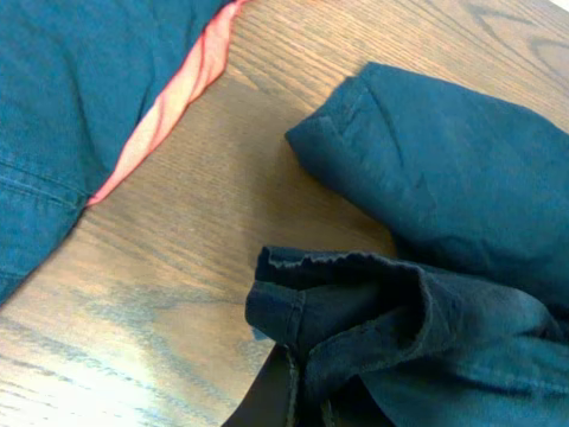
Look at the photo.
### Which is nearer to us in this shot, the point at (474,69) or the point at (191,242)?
point at (191,242)

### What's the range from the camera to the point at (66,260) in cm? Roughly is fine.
28

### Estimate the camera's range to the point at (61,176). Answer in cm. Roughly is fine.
26

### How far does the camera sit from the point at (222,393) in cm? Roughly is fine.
28

